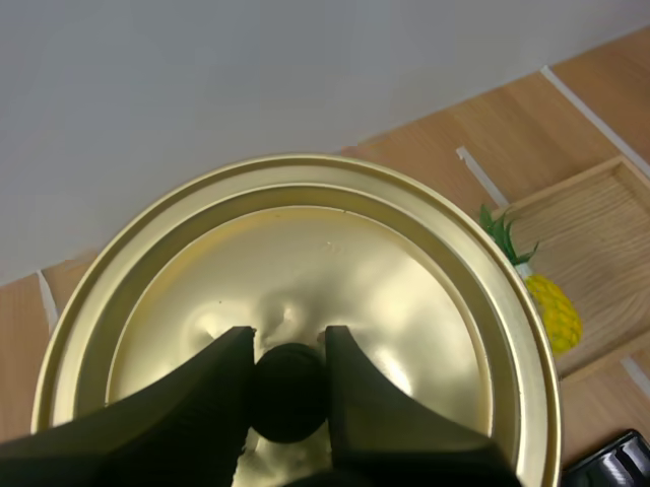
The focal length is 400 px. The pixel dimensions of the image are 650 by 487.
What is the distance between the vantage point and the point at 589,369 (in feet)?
1.040

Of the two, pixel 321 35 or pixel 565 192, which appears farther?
pixel 565 192

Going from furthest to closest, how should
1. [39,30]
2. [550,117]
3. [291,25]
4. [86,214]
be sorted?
[550,117] > [86,214] > [291,25] > [39,30]

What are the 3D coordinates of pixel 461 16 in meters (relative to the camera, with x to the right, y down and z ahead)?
(0.119, -0.208, 0.360)

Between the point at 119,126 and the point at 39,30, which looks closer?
the point at 39,30

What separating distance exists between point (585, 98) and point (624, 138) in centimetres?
6.7

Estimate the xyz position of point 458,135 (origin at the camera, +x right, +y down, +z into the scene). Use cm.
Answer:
(14.5, -12.3, 45.3)

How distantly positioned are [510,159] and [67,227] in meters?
0.455

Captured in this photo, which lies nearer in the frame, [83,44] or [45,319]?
[83,44]

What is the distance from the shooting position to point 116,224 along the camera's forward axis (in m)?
0.389

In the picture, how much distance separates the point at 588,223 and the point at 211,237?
38.7 centimetres

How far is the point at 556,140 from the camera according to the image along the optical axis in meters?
0.447

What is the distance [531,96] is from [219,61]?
1.237ft

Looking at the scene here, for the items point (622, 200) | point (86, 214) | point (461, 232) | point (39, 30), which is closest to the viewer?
point (461, 232)

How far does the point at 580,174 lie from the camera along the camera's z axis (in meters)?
0.400

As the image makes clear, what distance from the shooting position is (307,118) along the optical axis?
1.254ft

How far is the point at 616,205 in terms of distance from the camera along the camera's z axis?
15.75 inches

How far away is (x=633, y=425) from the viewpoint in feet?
1.044

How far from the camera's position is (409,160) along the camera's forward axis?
0.440 metres

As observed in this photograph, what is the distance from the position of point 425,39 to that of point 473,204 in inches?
6.64

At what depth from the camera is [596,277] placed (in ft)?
1.208

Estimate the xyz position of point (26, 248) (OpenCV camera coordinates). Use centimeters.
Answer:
(-28.1, 0.5, 36.0)

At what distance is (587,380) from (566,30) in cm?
38.4
